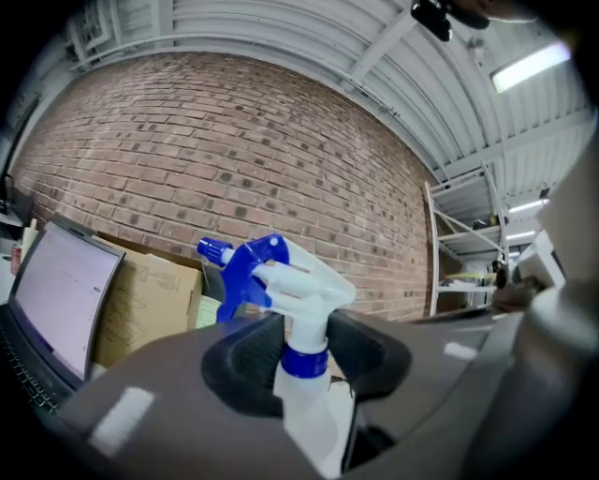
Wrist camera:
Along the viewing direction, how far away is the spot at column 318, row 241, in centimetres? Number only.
55.9
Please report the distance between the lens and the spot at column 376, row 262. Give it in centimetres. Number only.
67.7
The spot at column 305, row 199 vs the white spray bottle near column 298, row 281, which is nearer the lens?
white spray bottle near column 298, row 281
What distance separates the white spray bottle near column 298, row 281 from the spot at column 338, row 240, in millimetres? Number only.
533
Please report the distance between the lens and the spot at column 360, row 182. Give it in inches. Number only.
28.0
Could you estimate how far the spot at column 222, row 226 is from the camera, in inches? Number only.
16.9
